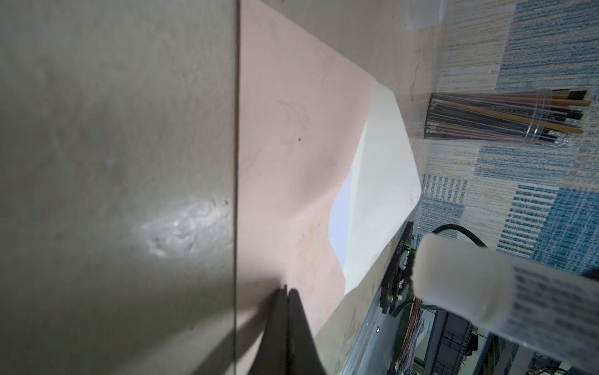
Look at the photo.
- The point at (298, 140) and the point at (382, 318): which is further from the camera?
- That's the point at (382, 318).
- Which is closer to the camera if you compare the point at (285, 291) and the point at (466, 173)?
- The point at (285, 291).
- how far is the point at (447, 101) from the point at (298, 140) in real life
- approx 42.4 centimetres
